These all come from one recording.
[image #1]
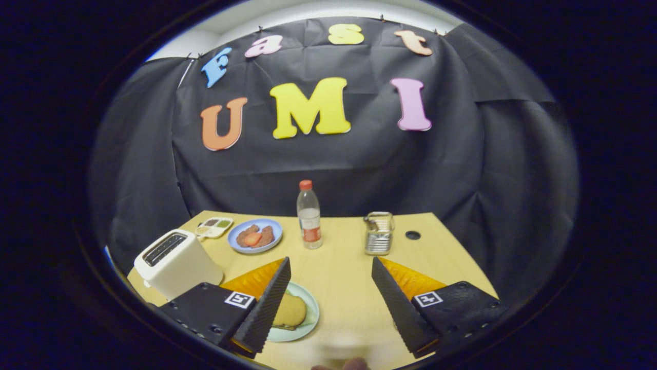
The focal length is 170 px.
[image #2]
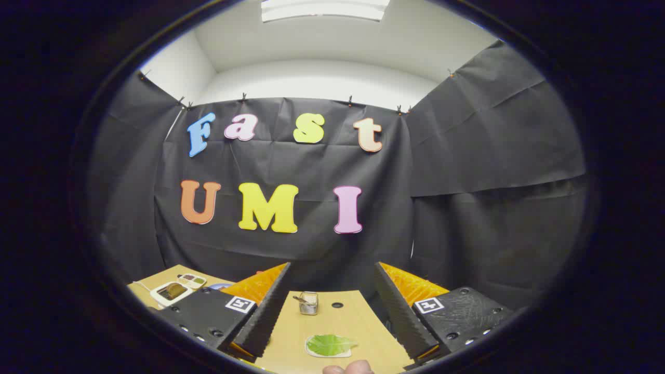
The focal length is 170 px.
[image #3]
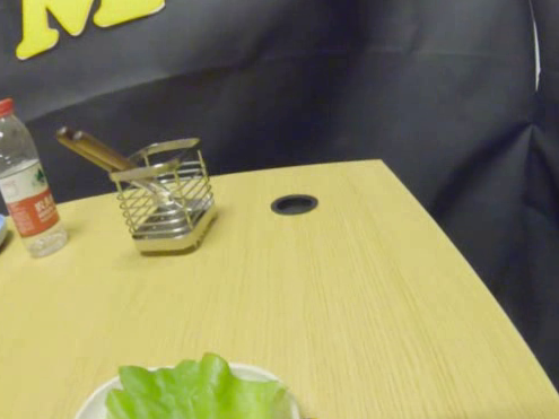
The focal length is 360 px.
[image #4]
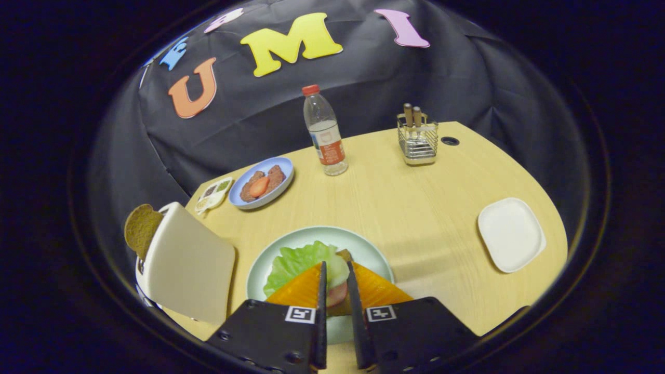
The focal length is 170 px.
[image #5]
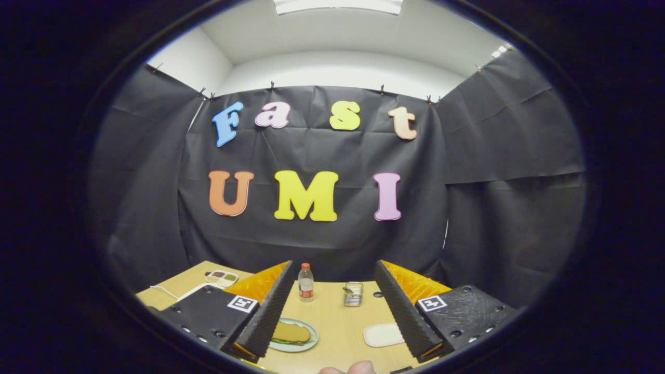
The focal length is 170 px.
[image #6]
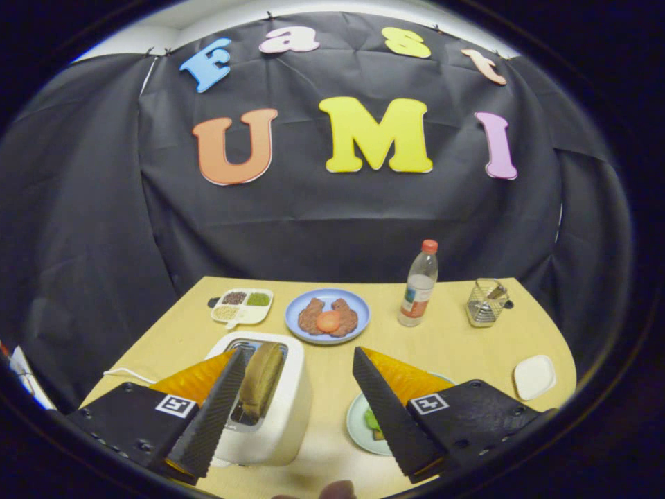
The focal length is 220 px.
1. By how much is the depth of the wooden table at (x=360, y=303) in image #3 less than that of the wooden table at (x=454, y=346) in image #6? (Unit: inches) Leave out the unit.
5.6
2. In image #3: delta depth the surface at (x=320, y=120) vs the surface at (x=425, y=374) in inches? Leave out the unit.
19.6
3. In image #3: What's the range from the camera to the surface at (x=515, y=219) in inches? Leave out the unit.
26.8
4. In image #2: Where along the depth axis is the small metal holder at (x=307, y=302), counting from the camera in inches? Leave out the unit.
22.2
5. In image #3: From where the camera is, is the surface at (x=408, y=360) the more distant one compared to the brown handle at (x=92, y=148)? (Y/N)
N
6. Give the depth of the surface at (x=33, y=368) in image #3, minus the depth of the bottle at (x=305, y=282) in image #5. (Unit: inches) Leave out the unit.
-13.1
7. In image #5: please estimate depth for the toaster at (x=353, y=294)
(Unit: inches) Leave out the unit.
22.6
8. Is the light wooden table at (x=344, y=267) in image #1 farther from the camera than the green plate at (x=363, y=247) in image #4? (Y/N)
Y
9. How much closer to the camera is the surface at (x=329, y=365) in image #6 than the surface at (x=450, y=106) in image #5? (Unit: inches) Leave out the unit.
15.1
